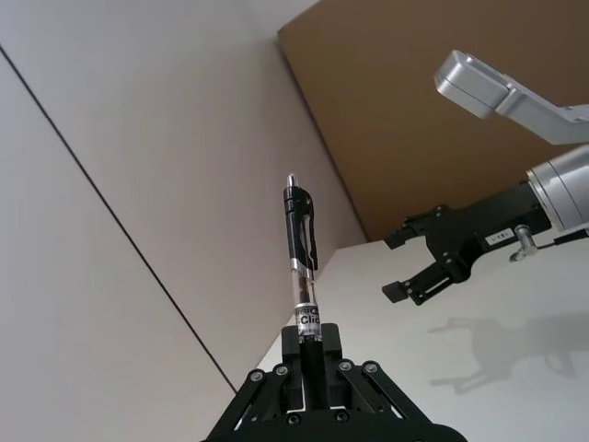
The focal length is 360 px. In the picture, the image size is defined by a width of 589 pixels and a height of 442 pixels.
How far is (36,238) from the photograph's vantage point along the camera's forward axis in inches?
15.83

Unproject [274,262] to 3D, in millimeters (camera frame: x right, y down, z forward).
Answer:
(-42, 92, 711)

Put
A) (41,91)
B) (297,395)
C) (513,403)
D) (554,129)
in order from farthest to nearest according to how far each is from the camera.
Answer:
(41,91), (513,403), (554,129), (297,395)

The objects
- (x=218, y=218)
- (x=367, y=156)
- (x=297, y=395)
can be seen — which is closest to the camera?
(x=297, y=395)

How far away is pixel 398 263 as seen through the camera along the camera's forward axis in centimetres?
72.0

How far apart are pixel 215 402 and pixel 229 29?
693 millimetres

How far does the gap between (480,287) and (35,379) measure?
0.592 meters

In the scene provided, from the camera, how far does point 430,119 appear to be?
757 mm

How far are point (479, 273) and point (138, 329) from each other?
526mm

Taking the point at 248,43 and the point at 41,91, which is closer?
the point at 41,91

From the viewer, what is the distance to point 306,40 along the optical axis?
80.4 centimetres

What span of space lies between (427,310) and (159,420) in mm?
409

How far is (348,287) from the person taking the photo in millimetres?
707

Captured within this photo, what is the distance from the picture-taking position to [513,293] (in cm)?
52.0

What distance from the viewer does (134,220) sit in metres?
0.501

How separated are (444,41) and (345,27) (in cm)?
20.1

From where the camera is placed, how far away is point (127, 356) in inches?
17.88

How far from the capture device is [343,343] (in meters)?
0.565

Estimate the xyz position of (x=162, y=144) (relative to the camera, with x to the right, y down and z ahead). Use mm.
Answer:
(-207, -111, 560)

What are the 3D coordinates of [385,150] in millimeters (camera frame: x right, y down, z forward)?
(206, -150, 838)

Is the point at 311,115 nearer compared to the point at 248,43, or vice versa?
the point at 248,43

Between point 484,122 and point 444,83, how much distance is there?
0.533 m

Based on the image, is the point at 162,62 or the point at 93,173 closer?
the point at 93,173
